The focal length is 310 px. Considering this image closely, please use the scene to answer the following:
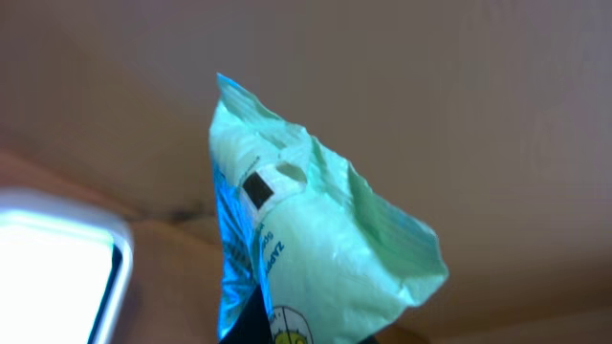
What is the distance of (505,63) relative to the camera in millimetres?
203

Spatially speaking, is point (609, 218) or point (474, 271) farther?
point (474, 271)

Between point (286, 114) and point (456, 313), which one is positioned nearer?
point (286, 114)

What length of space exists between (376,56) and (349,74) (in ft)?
0.066

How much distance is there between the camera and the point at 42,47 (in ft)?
0.625

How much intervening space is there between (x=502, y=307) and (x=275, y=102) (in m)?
0.604

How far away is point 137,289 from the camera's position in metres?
0.283

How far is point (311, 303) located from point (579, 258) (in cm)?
52.9

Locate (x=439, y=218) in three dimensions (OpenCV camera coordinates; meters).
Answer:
(0.149, 0.052, 0.339)

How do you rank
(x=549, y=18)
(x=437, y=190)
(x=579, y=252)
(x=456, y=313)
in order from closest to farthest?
(x=549, y=18) < (x=437, y=190) < (x=579, y=252) < (x=456, y=313)

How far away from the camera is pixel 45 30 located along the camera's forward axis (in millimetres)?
183

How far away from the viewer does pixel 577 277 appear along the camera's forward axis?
46.8 cm

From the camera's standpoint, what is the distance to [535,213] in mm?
336

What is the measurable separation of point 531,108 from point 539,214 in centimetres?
16.9

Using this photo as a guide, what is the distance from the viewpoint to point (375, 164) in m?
0.274

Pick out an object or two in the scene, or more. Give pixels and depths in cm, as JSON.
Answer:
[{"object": "pale green packet", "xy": [316, 249], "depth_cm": 6.5}]

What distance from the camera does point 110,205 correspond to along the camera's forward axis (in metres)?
0.298

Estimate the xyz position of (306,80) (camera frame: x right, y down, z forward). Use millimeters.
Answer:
(2, -61, 210)
